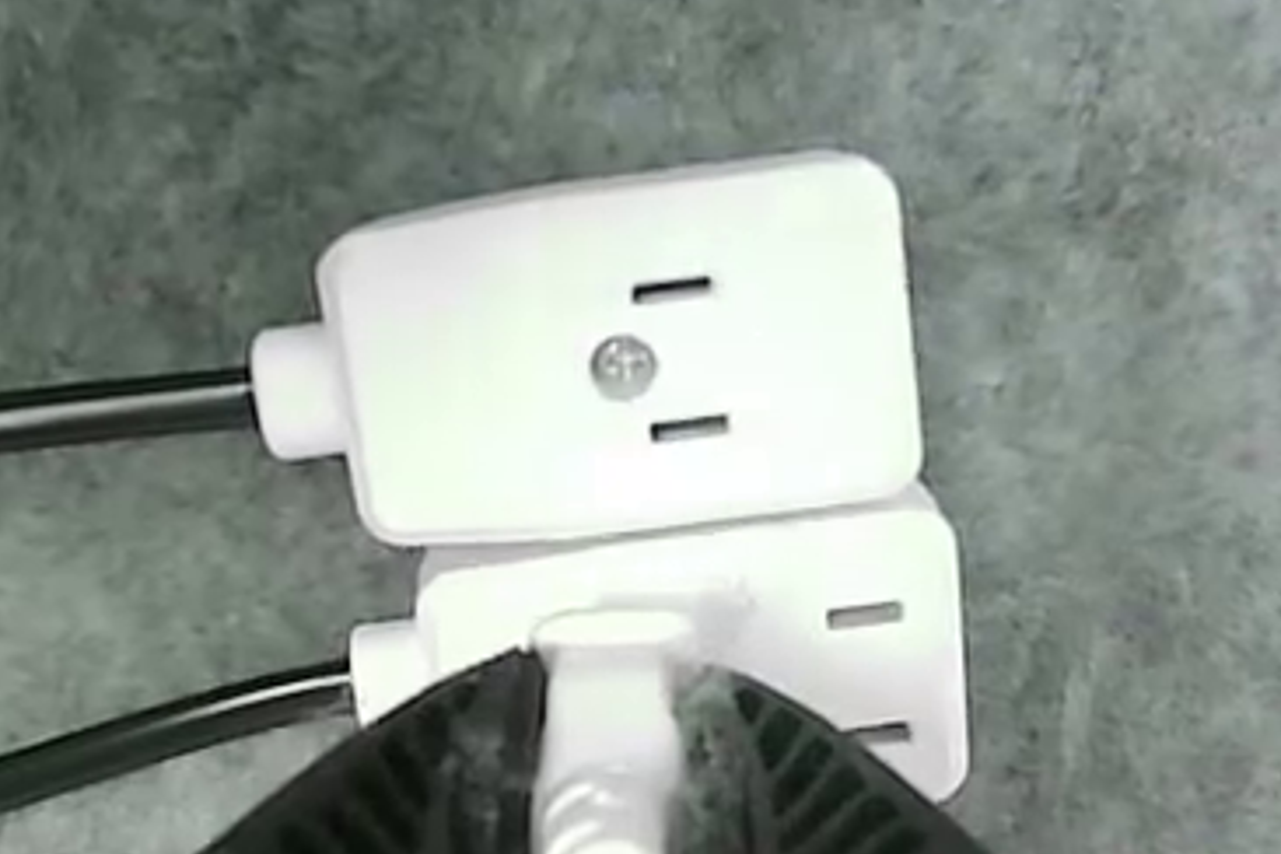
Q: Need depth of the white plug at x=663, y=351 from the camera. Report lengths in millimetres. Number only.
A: 152
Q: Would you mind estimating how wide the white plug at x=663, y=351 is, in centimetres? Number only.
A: 3.4
